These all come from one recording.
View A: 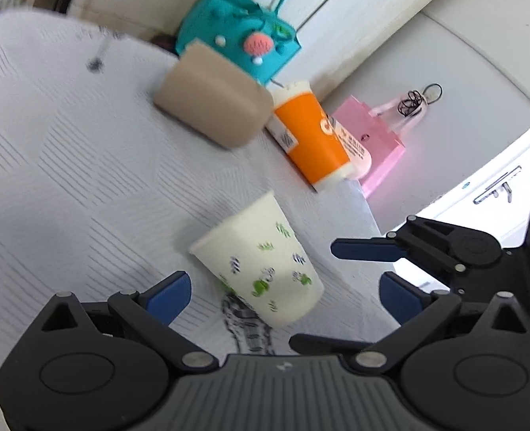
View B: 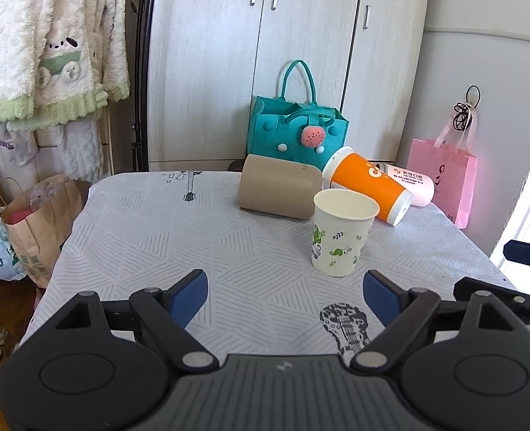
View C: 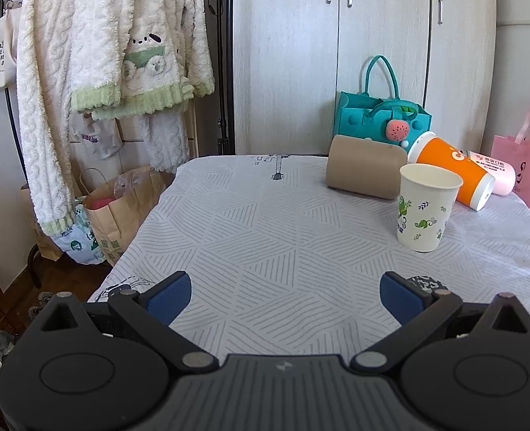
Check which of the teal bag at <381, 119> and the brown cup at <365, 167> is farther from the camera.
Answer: teal bag
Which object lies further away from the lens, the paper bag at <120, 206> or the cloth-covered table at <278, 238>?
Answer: paper bag
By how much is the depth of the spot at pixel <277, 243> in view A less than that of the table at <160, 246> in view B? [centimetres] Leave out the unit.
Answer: 14.2
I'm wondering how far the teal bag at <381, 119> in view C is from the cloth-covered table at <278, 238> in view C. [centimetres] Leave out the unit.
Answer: 63.0
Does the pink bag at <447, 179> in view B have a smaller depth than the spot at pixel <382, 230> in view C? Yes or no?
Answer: no
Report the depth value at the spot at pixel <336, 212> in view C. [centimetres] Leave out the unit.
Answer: 35.6
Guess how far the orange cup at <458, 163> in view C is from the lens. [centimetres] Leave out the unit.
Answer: 36.0
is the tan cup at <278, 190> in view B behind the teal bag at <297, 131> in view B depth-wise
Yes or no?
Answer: no
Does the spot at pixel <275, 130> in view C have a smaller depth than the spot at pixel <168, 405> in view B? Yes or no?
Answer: no
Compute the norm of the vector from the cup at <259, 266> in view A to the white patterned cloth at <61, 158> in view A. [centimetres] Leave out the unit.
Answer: 15.8
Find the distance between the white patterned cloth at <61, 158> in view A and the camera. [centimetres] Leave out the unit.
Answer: 17.1
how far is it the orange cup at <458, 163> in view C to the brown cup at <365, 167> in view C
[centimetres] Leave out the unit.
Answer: 15.4
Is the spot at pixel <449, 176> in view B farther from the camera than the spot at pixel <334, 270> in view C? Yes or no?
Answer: yes
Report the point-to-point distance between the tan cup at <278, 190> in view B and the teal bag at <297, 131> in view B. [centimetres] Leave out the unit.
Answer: 50.6
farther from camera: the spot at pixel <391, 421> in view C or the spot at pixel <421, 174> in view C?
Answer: spot at pixel <421, 174> in view C
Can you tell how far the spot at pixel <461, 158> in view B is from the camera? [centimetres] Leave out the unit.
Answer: 79.4
